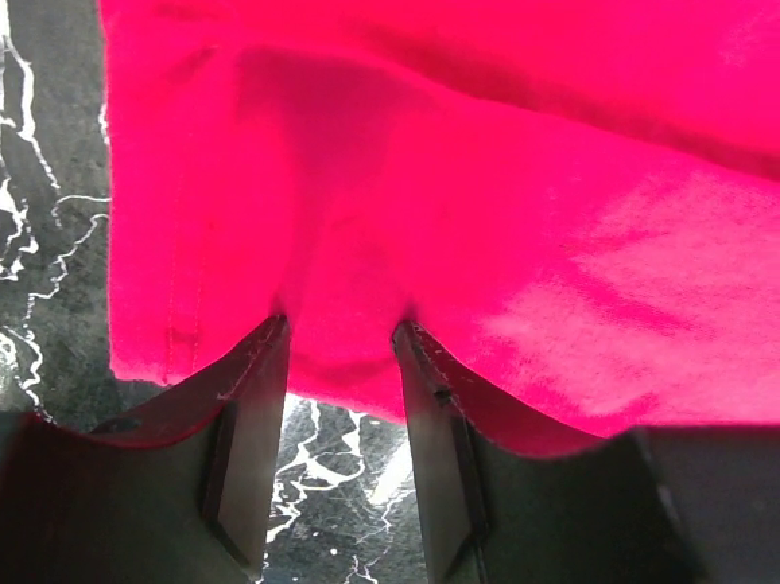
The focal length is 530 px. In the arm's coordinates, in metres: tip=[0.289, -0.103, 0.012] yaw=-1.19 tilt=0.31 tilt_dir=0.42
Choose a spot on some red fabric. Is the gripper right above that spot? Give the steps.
Red fabric: at (508, 143)
Spot straight below the gripper: (344, 328)
Error right in the image ≈ 0.038 m
Error up in the image ≈ 0.056 m
Image right, in the arm's axes = (cos(yaw), sin(yaw)) = (cos(-1.19), sin(-1.19)) = (0.372, -0.928)
Image up, in the arm's axes = (-sin(yaw), cos(yaw)) = (0.928, 0.372)
Move = error right * image right + error up * image up = 0.038 * (0.372, -0.928) + 0.056 * (0.928, 0.372) = (0.066, -0.014) m
New position = tip + move = (0.289, -0.103) + (0.066, -0.014) = (0.355, -0.117) m
Length of the move = sqrt(0.066^2 + (-0.014)^2) = 0.067 m
Lined up (within 0.02 m)? 0.067 >= 0.02, so no
